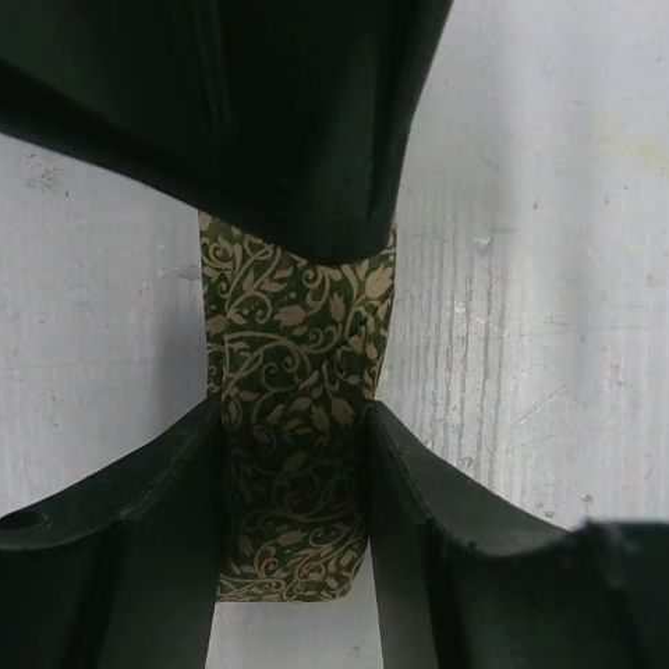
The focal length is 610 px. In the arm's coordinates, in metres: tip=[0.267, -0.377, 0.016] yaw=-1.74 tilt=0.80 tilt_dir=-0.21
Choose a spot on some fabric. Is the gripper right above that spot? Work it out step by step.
Fabric: at (297, 312)
Spot straight below the gripper: (296, 410)
Offset right in the picture ≈ 0.001 m
Offset up in the picture ≈ 0.025 m
Picture right, in the arm's axes = (cos(yaw), sin(yaw)) = (cos(-1.74), sin(-1.74)) = (-0.168, -0.986)
Picture up, in the arm's axes = (-sin(yaw), cos(yaw)) = (0.986, -0.168)
Move = offset right · picture right + offset up · picture up = 0.001 · (-0.168, -0.986) + 0.025 · (0.986, -0.168) = (0.024, -0.005) m
Target = tip + move = (0.267, -0.377) + (0.024, -0.005) = (0.291, -0.382) m
Length of the move = √(0.024² + (-0.005)²) = 0.025 m
Lined up (within 0.02 m)? 0.025 ≥ 0.02, so no
